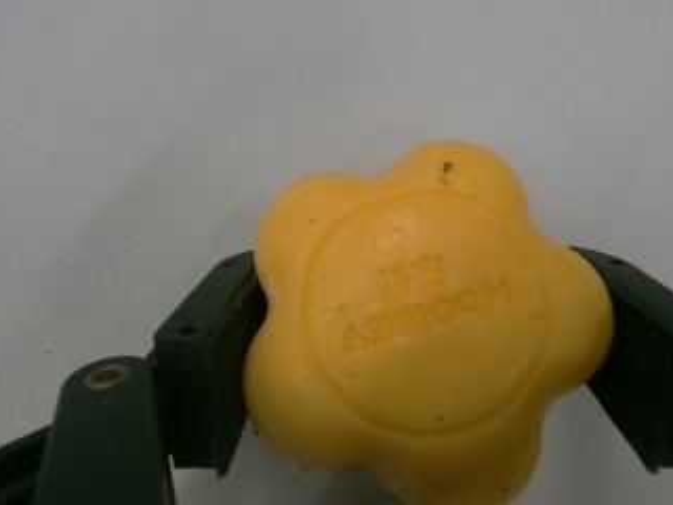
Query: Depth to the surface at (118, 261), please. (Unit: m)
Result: 0.114 m
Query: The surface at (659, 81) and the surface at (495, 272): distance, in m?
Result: 0.094 m
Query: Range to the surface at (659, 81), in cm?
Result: 11.4 cm
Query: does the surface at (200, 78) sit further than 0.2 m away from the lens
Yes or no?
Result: no
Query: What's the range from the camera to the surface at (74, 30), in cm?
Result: 13.1 cm
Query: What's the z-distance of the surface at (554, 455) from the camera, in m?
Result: 0.095 m
